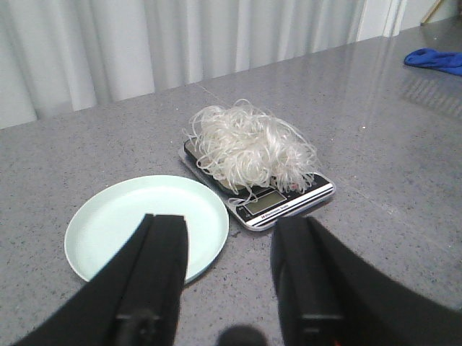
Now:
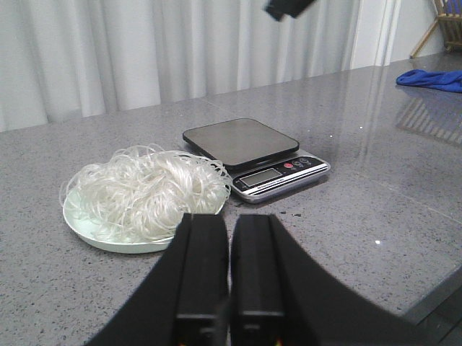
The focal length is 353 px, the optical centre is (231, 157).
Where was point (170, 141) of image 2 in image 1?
[165, 146]
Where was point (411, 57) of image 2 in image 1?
[422, 24]
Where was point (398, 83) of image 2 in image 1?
[406, 64]
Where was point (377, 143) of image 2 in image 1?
[379, 148]
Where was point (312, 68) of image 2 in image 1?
[316, 41]
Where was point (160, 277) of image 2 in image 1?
on the gripper
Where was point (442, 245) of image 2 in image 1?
[438, 288]
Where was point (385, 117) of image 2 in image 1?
[389, 112]
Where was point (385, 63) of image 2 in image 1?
[394, 33]
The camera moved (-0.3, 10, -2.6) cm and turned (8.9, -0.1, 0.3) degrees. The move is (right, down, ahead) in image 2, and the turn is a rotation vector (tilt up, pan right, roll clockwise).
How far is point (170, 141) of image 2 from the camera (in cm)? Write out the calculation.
Same point in image 1: (165, 146)
Lens distortion: small
With the camera's turn undone = (165, 146) rotated by (-8.9, 0.1, -0.3) degrees = (165, 201)
Disparity in y = 201 - 141 = 60 px
Pixels from centre = 201 - 157 = 44 px
Depth = (focal length * move down - pixels from centre * move ahead) / disparity = (353 * 10 - 44 * (-2.6)) / 60 = (3530 - (-114.4)) / 60 = 3644.4 / 60 = 60.7 cm
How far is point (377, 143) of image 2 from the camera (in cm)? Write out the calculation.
Same point in image 1: (379, 148)
Lens distortion: small
With the camera's turn undone = (379, 148) rotated by (-8.9, 0.1, -0.3) degrees = (381, 202)
Disparity in y = 202 - 143 = 59 px
Pixels from centre = 202 - 157 = 45 px
Depth = (focal length * move down - pixels from centre * move ahead) / disparity = (353 * 10 - 45 * (-2.6)) / 59 = (3530 - (-117)) / 59 = 3647 / 59 = 61.8 cm
